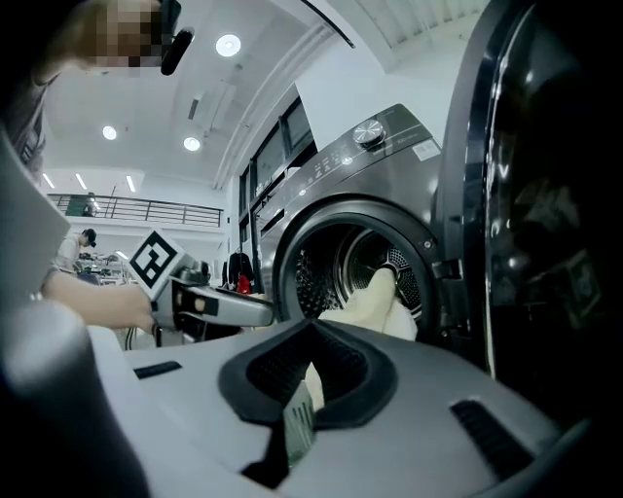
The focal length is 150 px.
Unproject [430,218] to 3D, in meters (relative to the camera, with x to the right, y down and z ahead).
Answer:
(0.176, -0.043, 0.180)

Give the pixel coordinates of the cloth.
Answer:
[385, 297]

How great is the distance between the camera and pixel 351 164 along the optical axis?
27.1cm

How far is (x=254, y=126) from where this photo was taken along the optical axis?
3.259 meters

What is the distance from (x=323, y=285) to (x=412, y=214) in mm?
551

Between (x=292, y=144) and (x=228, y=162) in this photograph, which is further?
(x=228, y=162)

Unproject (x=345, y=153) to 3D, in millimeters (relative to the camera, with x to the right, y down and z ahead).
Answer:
(73, -206, 284)

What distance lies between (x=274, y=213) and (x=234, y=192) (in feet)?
16.079

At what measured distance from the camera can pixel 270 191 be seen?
116.60 inches

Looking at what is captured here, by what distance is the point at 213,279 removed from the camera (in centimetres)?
392.9

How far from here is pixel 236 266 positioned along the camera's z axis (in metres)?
2.977

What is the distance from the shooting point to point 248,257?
10.822 feet

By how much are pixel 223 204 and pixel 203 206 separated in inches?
28.89

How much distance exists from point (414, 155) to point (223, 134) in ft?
17.834

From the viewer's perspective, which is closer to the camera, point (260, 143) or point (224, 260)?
point (260, 143)

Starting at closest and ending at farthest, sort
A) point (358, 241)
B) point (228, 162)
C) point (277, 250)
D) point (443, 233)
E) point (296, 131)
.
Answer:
1. point (443, 233)
2. point (277, 250)
3. point (358, 241)
4. point (296, 131)
5. point (228, 162)

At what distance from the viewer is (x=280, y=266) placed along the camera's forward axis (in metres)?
0.458

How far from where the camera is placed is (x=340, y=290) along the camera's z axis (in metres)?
0.760
